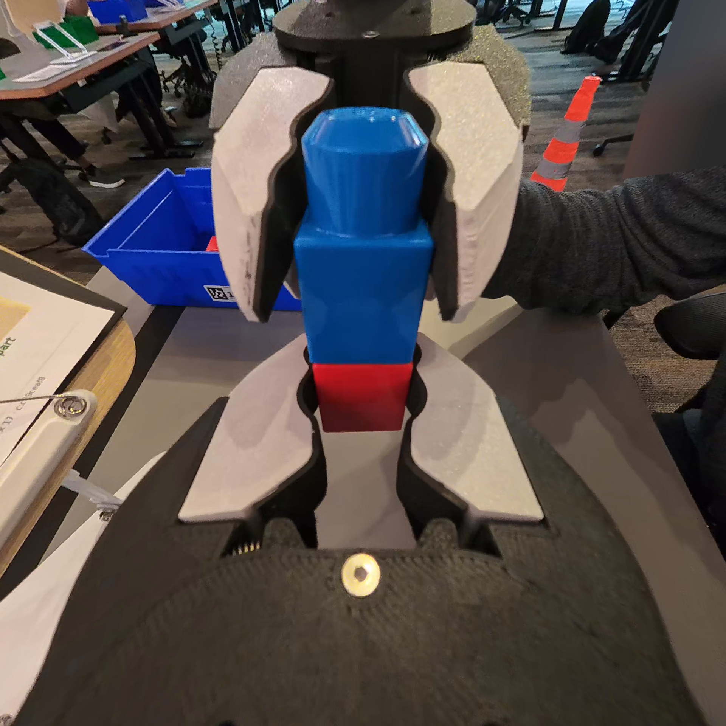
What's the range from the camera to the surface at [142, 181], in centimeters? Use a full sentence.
The distance between the lens and the surface at [142, 181] is 235.7cm.
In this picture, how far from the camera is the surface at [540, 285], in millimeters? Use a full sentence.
The range from the camera to the surface at [540, 285] is 327mm.
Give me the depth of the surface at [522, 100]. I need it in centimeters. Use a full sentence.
The surface at [522, 100] sits 8.4cm from the camera.
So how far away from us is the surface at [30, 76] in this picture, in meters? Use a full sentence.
The camera sees the surface at [30, 76] at a depth of 1.485m.
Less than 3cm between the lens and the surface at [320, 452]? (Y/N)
N
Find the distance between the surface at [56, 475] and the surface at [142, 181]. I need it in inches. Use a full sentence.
The estimated distance from the surface at [142, 181] to the surface at [56, 475] is 120.8in.
